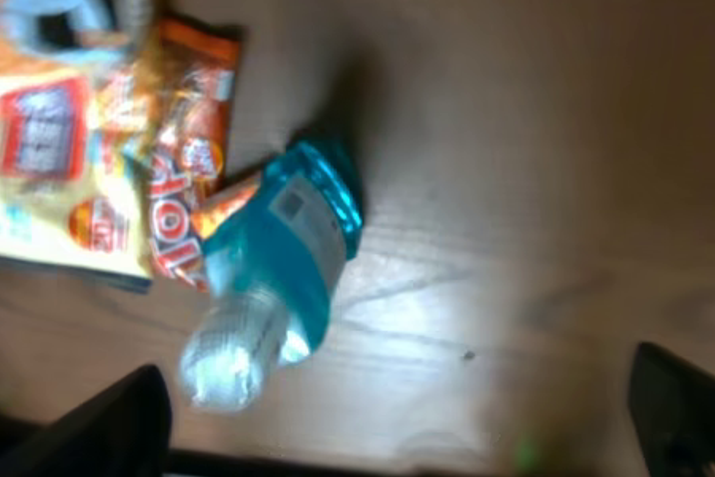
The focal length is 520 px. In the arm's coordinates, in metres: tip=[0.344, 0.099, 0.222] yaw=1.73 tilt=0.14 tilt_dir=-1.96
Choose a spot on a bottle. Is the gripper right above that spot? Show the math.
Bottle: pixel (280, 248)
Spot straight below the gripper: (430, 130)
Gap right in the image ≈ -0.061 m
Gap up in the image ≈ -0.032 m
Image right, in the arm's axes = (cos(yaw), sin(yaw)) = (cos(1.73), sin(1.73)) = (-0.159, 0.987)
Image up, in the arm's axes = (-sin(yaw), cos(yaw)) = (-0.987, -0.159)
Move = gap right × image right + gap up × image up = -0.061 × (-0.159, 0.987) + (-0.032) × (-0.987, -0.159) = (0.041, -0.055) m
New position = tip + move = (0.344, 0.099) + (0.041, -0.055) = (0.385, 0.044) m
Length of the move = √(0.041² + (-0.055)²) = 0.069 m
Lined up (within 0.02 m)? 0.069 ≥ 0.02, so no
